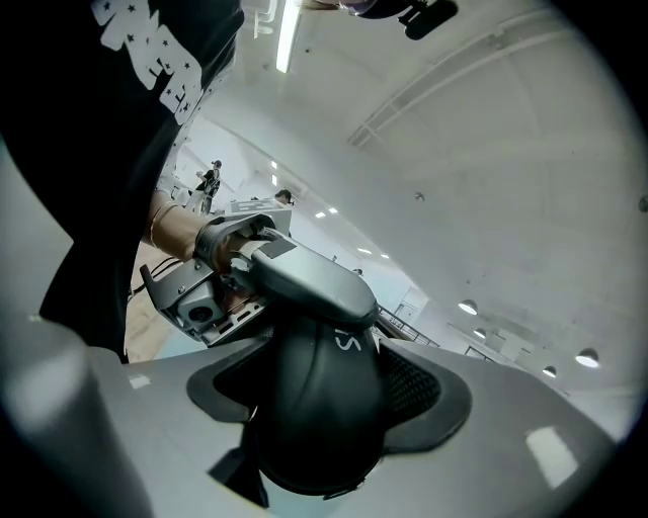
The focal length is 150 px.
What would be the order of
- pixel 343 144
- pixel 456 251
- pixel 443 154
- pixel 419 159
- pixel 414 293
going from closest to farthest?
pixel 443 154 < pixel 419 159 < pixel 343 144 < pixel 456 251 < pixel 414 293

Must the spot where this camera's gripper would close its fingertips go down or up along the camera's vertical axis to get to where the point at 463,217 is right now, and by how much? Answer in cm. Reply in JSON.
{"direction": "up", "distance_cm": 102.0}

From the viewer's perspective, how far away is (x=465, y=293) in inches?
156.18

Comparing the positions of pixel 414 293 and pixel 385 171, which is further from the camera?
pixel 414 293

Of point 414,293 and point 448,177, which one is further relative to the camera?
point 414,293

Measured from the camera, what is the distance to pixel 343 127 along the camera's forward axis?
2.366m

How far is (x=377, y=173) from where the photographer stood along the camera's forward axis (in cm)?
293.9

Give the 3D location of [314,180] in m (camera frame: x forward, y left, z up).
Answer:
(2.943, 0.198, 1.712)

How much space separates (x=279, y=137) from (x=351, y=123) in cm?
144.6

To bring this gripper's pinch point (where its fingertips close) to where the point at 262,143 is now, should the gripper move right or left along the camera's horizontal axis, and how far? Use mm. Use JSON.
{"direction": "left", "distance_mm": 1241}

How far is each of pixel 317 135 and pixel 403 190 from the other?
221.5 centimetres

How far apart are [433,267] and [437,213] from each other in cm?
181.3

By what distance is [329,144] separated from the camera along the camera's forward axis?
267.4cm

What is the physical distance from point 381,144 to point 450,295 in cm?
535.0

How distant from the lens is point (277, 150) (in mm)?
2619

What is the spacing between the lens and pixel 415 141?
1893 millimetres

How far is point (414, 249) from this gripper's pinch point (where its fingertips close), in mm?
4512

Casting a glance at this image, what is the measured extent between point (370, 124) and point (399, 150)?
694 millimetres

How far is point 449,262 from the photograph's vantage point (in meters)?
3.695

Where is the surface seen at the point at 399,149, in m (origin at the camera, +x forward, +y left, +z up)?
(2.225, -1.367, 2.062)

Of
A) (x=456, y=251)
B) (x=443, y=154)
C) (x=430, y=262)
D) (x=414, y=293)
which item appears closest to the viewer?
(x=443, y=154)

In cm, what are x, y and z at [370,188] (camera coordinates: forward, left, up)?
(311.7, -102.3, 164.9)

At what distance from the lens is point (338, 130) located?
247.1 cm

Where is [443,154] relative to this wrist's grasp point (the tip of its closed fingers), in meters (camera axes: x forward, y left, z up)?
(1.658, -1.934, 1.800)

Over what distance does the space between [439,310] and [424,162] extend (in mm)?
5974

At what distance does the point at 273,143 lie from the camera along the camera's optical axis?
2561 millimetres

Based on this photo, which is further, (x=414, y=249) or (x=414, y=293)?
(x=414, y=293)
